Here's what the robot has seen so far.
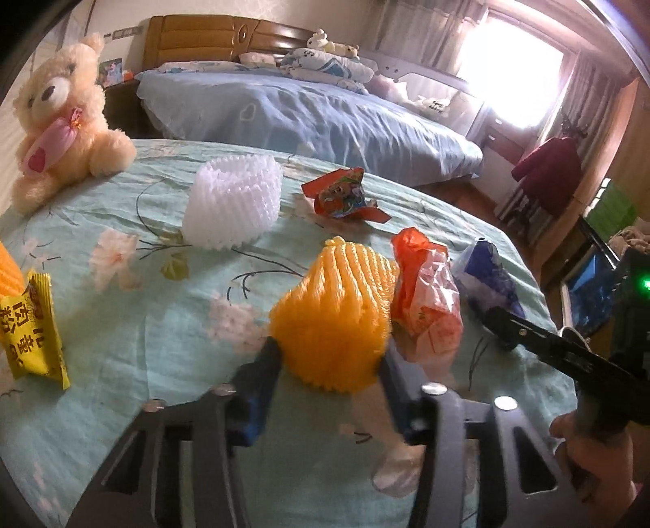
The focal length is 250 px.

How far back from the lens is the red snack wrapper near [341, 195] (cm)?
22.5
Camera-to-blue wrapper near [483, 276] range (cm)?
18.3
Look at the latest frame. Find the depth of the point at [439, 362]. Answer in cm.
13.3
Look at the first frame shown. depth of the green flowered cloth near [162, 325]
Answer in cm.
12.4
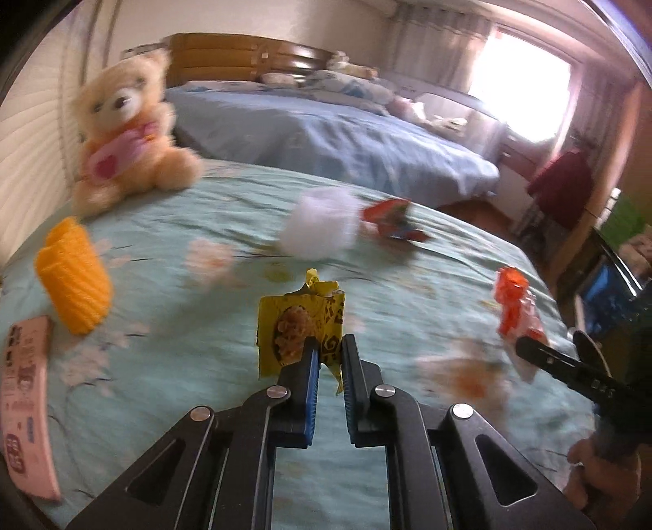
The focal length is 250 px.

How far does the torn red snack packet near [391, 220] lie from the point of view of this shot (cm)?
27.6
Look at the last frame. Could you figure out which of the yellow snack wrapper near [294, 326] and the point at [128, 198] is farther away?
point at [128, 198]
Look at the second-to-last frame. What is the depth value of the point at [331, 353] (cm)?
10.3
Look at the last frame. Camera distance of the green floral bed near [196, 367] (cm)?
14.1
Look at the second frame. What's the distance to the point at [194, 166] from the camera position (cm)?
27.2
